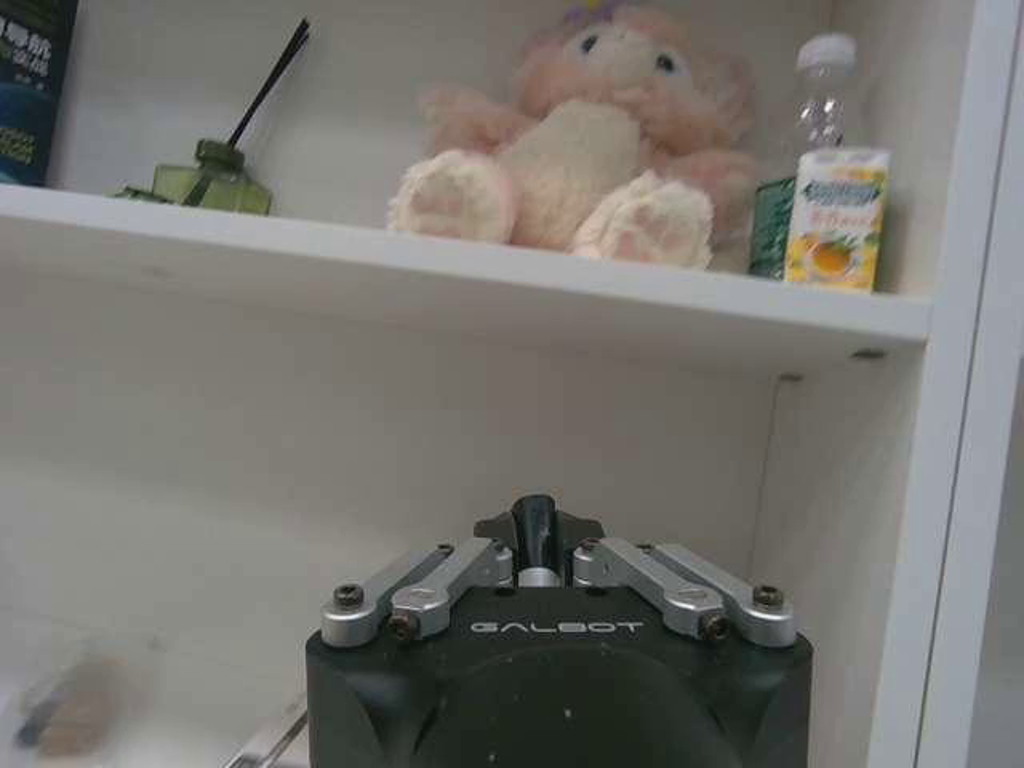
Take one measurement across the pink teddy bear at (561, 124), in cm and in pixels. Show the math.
Actual span ~ 21.8 cm
Edges: (425, 106), (726, 147)
Apparent span = sqrt((726 - 425)**2 + (147 - 106)**2) = 304 px
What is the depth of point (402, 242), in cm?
30.0
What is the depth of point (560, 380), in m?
0.506
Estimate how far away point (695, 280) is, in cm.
27.7
